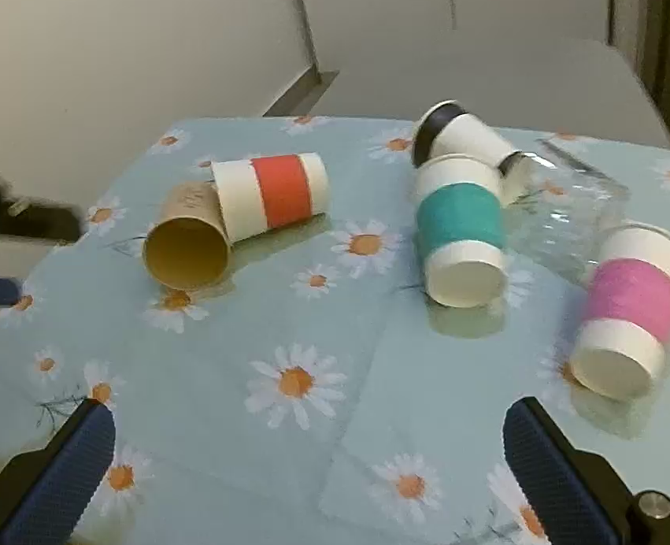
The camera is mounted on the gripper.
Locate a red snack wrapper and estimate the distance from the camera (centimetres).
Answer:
I don't see any red snack wrapper in this image.
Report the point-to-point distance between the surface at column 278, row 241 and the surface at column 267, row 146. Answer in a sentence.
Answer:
It comes to 17.4 cm.
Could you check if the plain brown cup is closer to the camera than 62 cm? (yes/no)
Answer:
Yes
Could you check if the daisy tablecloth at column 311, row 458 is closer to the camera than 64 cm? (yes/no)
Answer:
Yes
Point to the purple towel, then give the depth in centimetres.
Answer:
I can't spot any purple towel.
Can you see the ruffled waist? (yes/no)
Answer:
No
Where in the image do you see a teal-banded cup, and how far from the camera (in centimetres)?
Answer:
column 460, row 234, 30.1 cm
